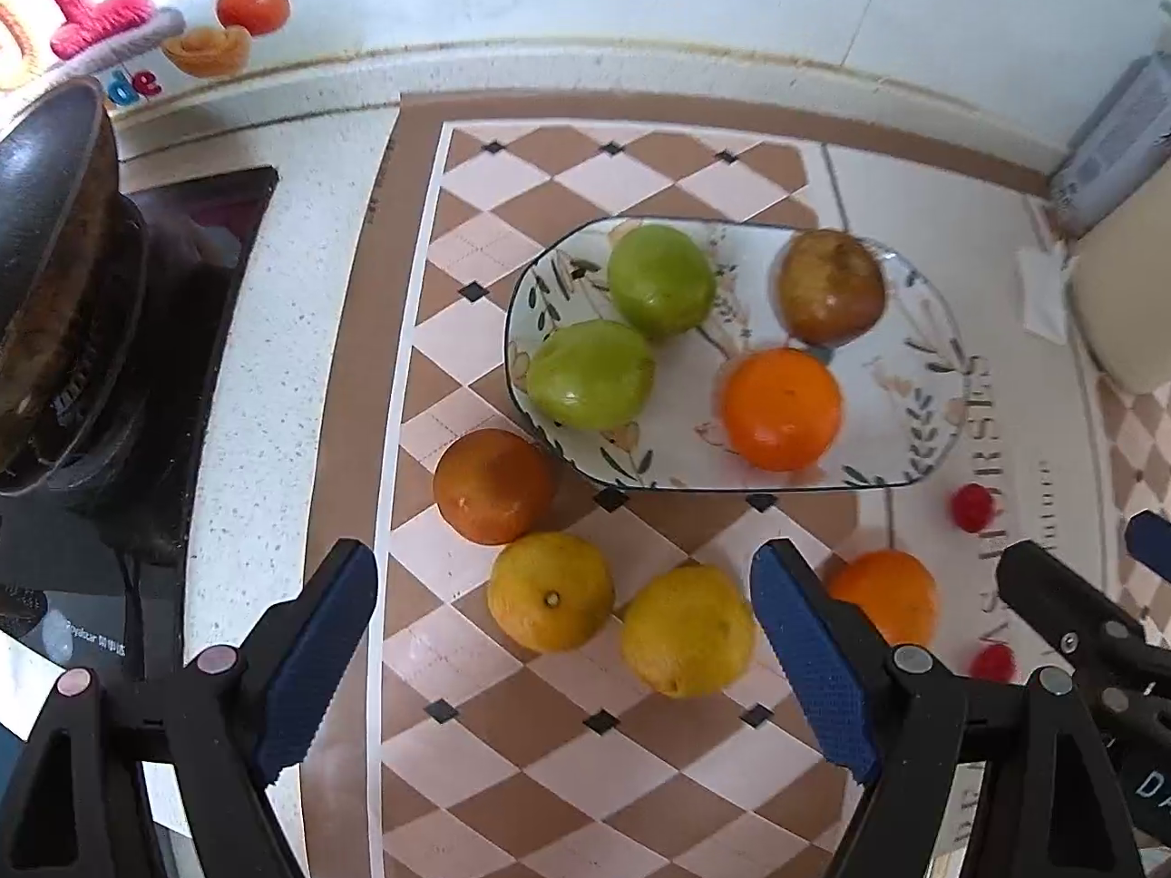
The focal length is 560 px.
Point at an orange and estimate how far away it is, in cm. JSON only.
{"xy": [780, 407], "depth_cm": 24.4}
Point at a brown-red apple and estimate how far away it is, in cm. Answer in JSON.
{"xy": [830, 285], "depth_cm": 25.8}
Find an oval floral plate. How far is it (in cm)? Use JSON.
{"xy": [907, 430], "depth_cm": 28.3}
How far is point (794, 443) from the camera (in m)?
0.244
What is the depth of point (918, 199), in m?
0.352
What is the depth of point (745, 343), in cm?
30.7
